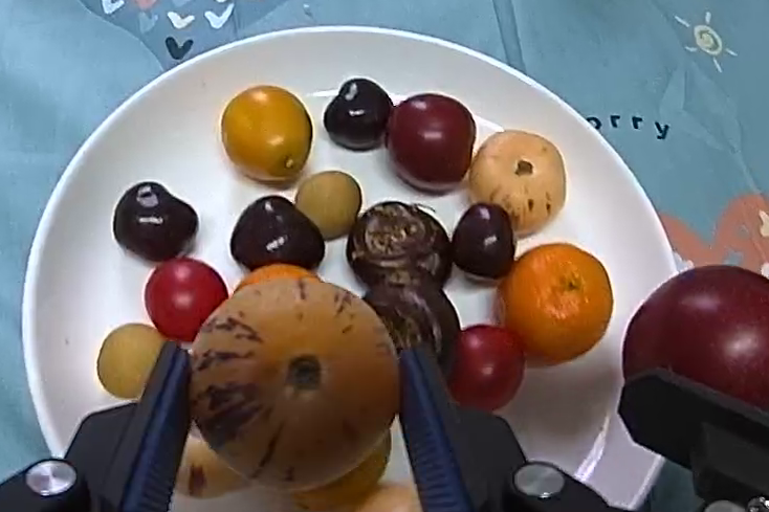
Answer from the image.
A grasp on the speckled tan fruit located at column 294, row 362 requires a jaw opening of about 0.039 m.
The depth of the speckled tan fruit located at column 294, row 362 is 0.110 m.
